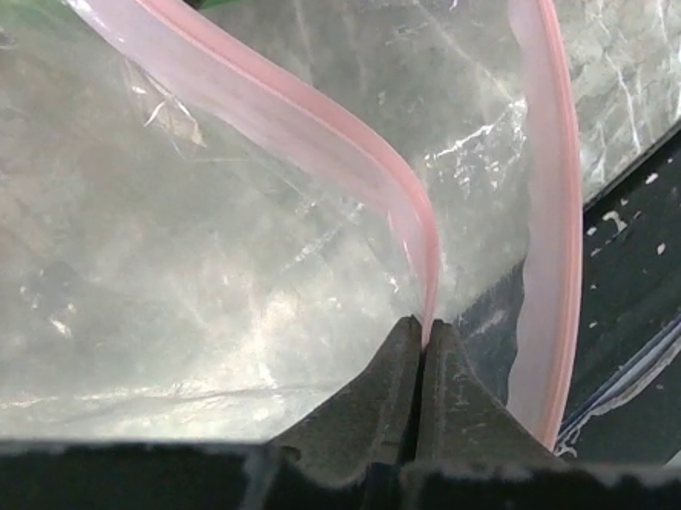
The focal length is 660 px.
What is the Euclidean distance between the point at (364, 0) and the zip-top bag at (117, 268)? Answer: roughly 11.3 cm
depth of the point at (195, 305) Answer: Maybe 22.5 cm.
Which has the larger distance to the camera, the point at (549, 219) or the point at (77, 63)? Answer: The point at (549, 219), I'd say.
Camera distance of the zip-top bag at (117, 268)? Answer: The camera is 21.9 cm from the zip-top bag at (117, 268).
The point at (163, 334) vs the point at (336, 425): is the first one farther from the camera? Answer: Yep.
